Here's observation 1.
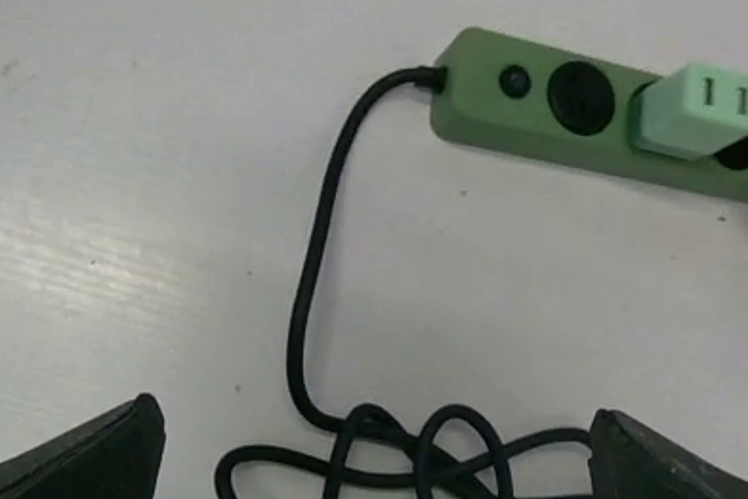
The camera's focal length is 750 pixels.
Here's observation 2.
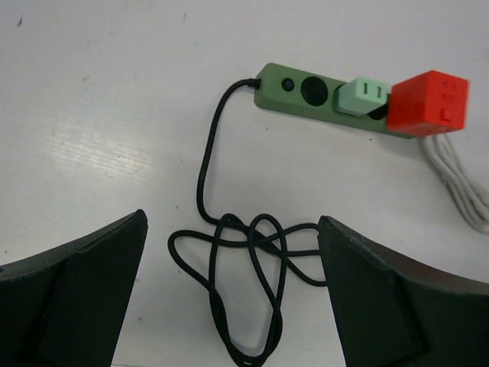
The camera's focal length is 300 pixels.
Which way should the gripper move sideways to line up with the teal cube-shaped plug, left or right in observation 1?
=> right
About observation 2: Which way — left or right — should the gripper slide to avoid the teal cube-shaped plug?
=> left
